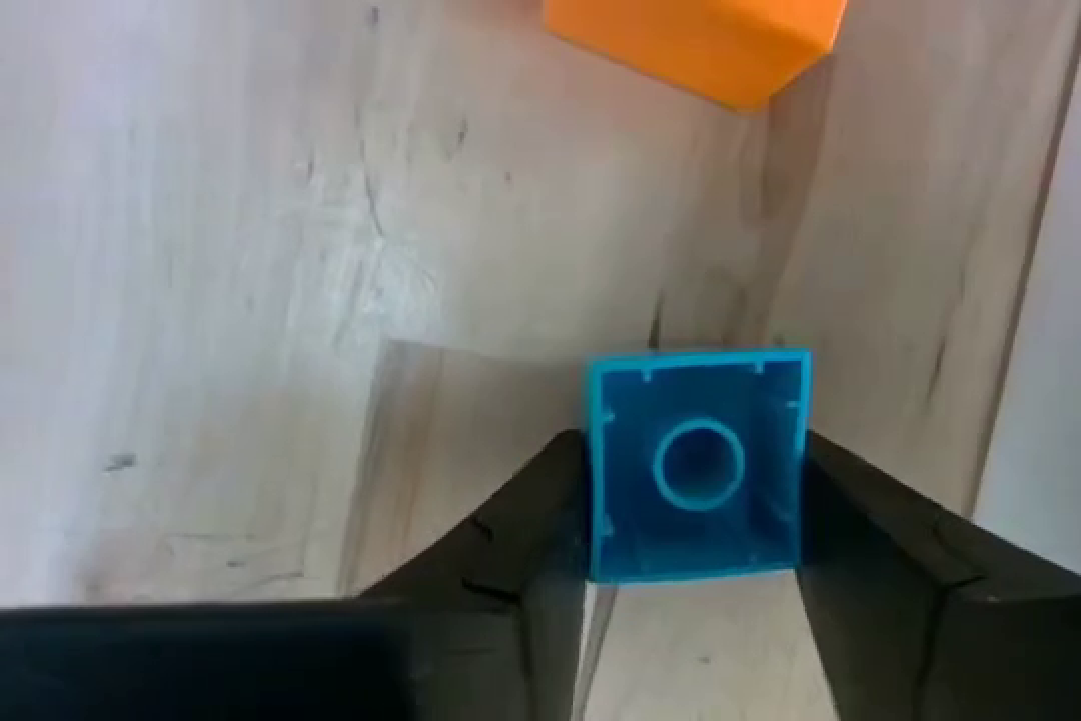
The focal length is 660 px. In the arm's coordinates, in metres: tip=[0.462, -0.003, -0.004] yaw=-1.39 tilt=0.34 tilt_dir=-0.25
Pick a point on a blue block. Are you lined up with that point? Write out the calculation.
Blue block: pixel (697, 465)
Where the gripper would land: (700, 468)
Offset right in the image ≈ -0.003 m
Offset up in the image ≈ 0.002 m
Image right, in the arm's axes = (cos(yaw), sin(yaw)) = (cos(-1.39), sin(-1.39)) = (0.180, -0.984)
Image up, in the arm's axes = (-sin(yaw), cos(yaw)) = (0.984, 0.180)
Move = offset right × image right + offset up × image up = -0.003 × (0.180, -0.984) + 0.002 × (0.984, 0.180) = (0.001, 0.003) m
New position = tip + move = (0.462, -0.003) + (0.001, 0.003) = (0.463, 0.000) m
Length of the move = √(0.001² + 0.003²) = 0.003 m
Lined up (within 0.02 m)? 0.003 < 0.02, so yes
